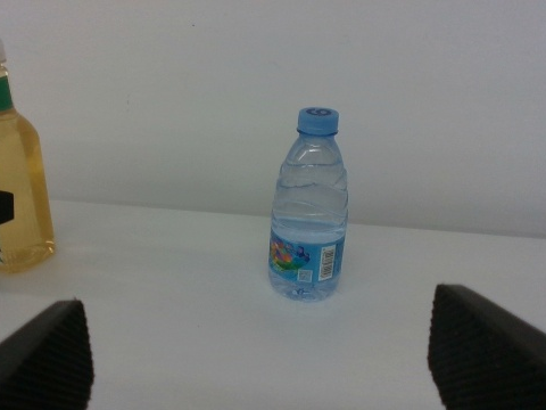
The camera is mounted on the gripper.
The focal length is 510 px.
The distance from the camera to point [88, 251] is 51.8 cm.
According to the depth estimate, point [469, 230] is 68.8 cm from the camera.
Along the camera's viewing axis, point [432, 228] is 68.8 cm out.
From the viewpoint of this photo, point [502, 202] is 67.0 cm away.
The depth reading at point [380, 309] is 47.4 cm.
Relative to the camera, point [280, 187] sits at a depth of 45.1 cm.
